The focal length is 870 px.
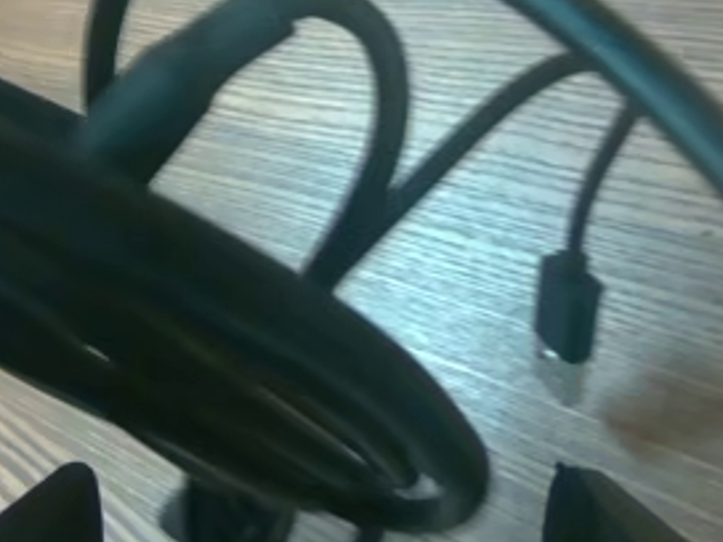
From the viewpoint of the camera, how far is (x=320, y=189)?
254mm

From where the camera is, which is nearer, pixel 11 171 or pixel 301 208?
pixel 11 171

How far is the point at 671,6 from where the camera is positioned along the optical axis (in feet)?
0.700

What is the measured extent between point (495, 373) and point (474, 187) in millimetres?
50

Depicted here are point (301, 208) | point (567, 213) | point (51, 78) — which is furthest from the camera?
point (51, 78)

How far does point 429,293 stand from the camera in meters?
0.222

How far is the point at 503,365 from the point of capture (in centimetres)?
20.5

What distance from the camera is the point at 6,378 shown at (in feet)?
0.994

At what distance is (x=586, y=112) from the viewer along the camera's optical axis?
0.216 meters

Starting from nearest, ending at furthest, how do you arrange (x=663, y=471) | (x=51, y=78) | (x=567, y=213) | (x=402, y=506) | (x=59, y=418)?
1. (x=402, y=506)
2. (x=663, y=471)
3. (x=567, y=213)
4. (x=59, y=418)
5. (x=51, y=78)

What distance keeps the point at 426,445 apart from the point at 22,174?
0.047 metres

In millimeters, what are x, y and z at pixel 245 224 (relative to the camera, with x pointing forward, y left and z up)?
(266, 36, 15)

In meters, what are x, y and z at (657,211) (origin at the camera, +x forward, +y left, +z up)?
(0.197, -0.067, 0.014)

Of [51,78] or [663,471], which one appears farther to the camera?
[51,78]

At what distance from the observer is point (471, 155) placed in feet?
0.754

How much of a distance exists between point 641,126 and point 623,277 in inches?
1.52

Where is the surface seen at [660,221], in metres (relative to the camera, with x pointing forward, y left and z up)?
(0.197, -0.067, 0.011)

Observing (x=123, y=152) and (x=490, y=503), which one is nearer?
(x=123, y=152)

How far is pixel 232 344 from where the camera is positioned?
77mm

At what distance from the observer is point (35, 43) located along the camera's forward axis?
1.242 feet

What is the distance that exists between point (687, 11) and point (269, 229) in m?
0.130

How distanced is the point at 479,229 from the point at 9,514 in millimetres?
158
